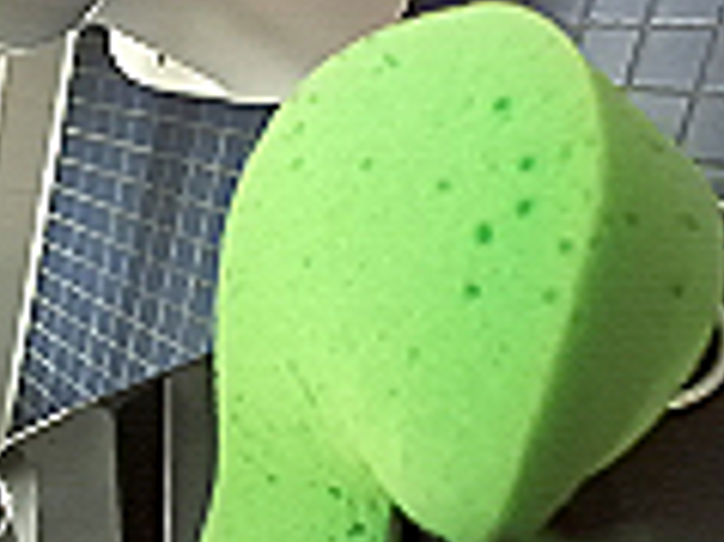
The z-distance from the camera to the point at column 252, row 39 is twenty-one inches.
From the viewpoint of this photo, the point at column 203, row 478 is fifteen inches away.
In camera coordinates, the point at column 63, row 271 has a depth of thirty-six inches.
In the comparison between the point at column 672, row 465 and the point at column 179, row 283, the closer to the camera is the point at column 672, row 465.
Of the point at column 76, row 197 and the point at column 708, row 392, the one sitting further away is the point at column 76, row 197.
In the real scene, the point at column 708, row 392 and the point at column 63, row 271 are separated by thirty-eight inches, point to point.
The point at column 203, row 478 and the point at column 179, row 283 are seventeen inches apart.
